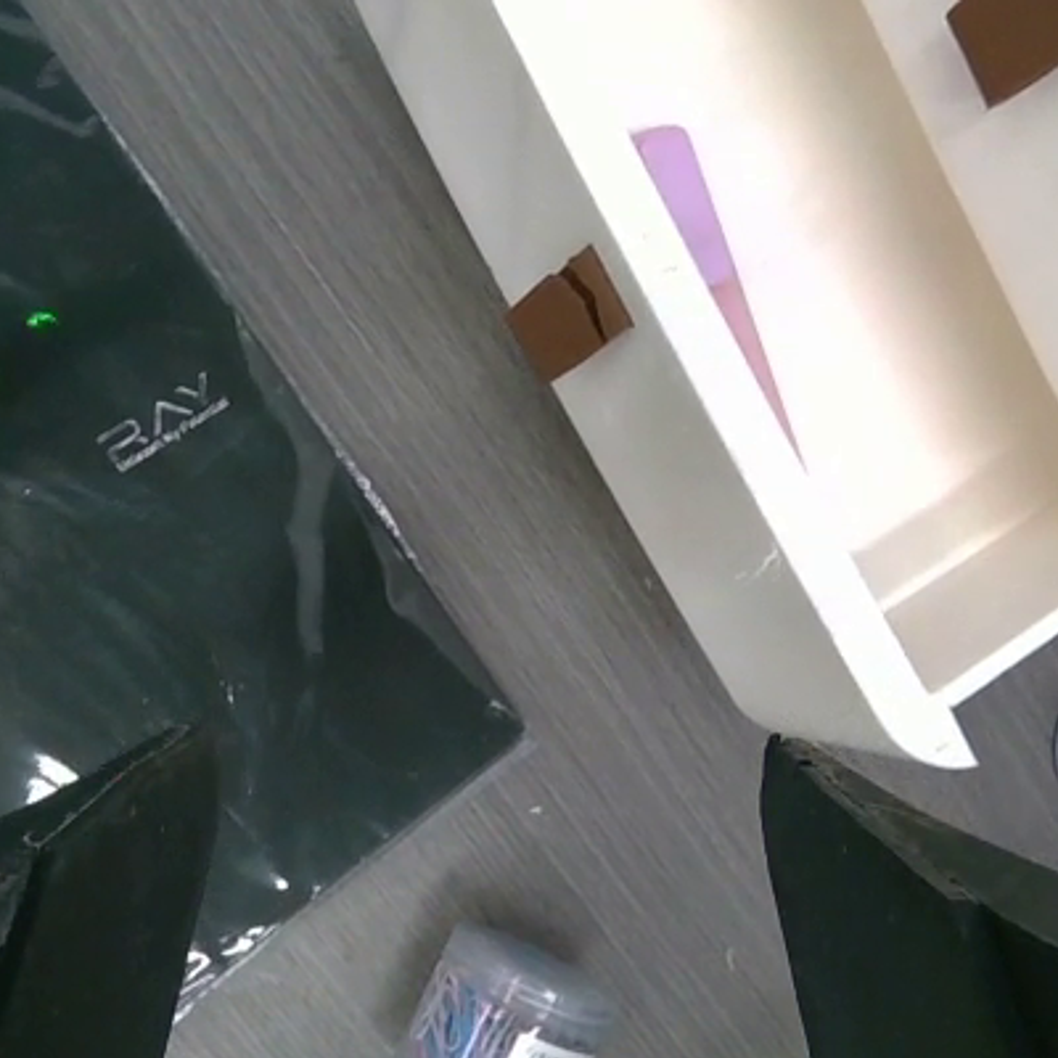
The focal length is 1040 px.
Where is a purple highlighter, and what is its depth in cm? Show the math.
Pixel: (670, 157)
Endpoints: (656, 127), (792, 443)
Span in the image = sqrt((792 - 656)**2 + (443 - 127)**2) = 344 px
Physical span ~ 9.3 cm
Depth = focal length * physical span / span in the image = 1040 * 9.3 / 344 = 28.1 cm
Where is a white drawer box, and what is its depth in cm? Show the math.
Pixel: (858, 580)
Endpoints: (580, 431), (1017, 177)
Span in the image = sqrt((1017 - 580)**2 + (431 - 177)**2) = 505 px
Physical span ~ 11.8 cm
Depth = focal length * physical span / span in the image = 1040 * 11.8 / 505 = 24.3 cm
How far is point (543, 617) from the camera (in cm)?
36.9
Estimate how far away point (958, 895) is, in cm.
8.7
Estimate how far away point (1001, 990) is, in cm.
7.8
